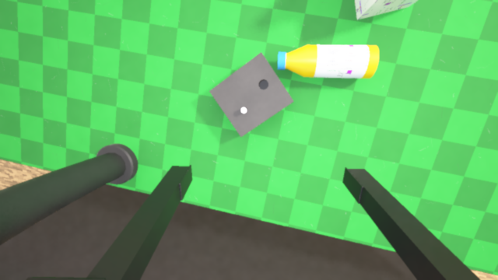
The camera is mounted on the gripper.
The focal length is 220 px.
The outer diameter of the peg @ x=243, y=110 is 1.0 centimeters.
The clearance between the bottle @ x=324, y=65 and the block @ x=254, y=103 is 0.7 centimeters.
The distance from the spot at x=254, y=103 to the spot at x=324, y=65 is 13.3 centimeters.
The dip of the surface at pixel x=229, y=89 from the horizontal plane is 0 deg.
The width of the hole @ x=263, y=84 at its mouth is 1.8 centimeters.
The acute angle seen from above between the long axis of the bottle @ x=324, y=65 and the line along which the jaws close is 1 deg.
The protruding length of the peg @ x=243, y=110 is 1.3 centimeters.
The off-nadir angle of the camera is 12 deg.
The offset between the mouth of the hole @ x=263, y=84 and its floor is 1.9 centimeters.
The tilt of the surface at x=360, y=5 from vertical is 0 deg.
